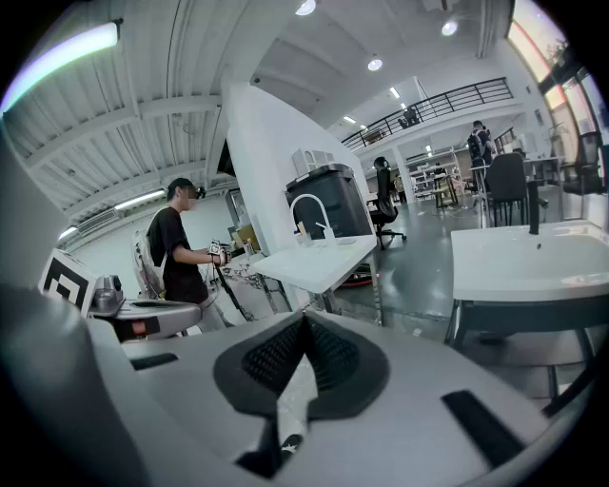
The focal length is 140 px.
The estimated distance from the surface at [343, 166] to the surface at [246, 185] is 0.867 m.
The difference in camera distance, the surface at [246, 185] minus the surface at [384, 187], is -0.370 m.
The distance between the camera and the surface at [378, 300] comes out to 0.770 m.
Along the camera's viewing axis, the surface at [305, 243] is 1.029 m out.
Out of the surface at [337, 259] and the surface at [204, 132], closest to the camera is the surface at [337, 259].
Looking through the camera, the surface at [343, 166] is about 1.046 m away.
